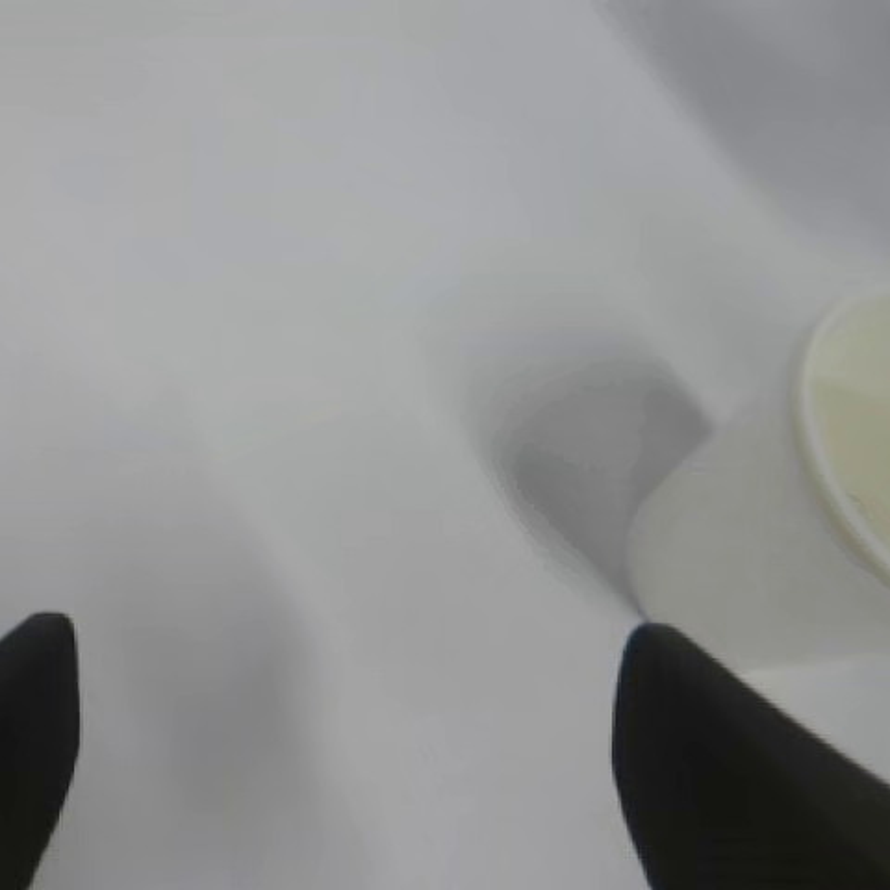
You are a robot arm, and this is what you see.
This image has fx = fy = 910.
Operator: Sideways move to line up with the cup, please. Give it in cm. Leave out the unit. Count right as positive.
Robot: +8.6
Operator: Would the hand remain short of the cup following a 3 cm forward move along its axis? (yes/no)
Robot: yes
